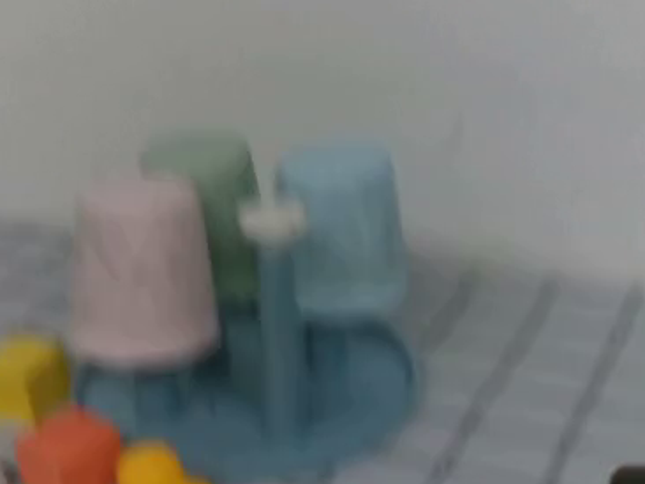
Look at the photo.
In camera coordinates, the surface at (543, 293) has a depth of 55.2 cm.
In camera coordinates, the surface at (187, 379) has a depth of 47.2 cm.
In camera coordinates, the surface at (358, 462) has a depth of 43.7 cm.
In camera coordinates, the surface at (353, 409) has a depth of 46.0 cm.
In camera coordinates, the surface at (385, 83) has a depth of 54.6 cm.
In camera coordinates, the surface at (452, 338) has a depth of 51.6 cm.
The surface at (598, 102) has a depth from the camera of 51.8 cm.
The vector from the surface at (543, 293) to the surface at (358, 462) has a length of 16.4 cm.
